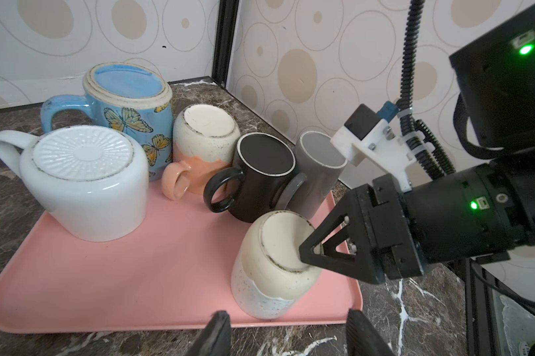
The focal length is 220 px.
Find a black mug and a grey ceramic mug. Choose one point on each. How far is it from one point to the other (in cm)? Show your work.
Black mug: pixel (263, 180), depth ~ 27.1 cm
Grey ceramic mug: pixel (320, 161), depth ~ 29.1 cm
Offset in the image plane ~ 7.7 cm
Depth offset = 29.1 - 27.1 = 2.0 cm
Straight-line distance = sqrt(offset in the image plane**2 + depth offset**2) = sqrt(7.7**2 + 2.0**2) = 8.0 cm
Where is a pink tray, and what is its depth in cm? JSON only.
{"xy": [149, 280], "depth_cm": 23.9}
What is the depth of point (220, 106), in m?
0.490
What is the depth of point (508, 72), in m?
0.111
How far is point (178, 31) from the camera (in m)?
0.465
